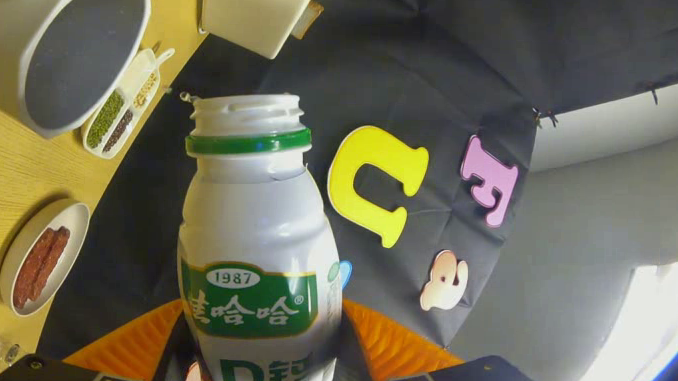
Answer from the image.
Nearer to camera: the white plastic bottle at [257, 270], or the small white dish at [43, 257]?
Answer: The white plastic bottle.
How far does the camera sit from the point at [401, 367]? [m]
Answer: About 0.089 meters.
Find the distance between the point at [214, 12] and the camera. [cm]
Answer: About 48.0 centimeters.
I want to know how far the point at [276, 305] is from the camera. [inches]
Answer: About 3.5 inches.
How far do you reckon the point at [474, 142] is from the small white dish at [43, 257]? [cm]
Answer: About 136.0 centimeters.
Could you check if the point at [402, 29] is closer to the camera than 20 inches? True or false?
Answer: False.
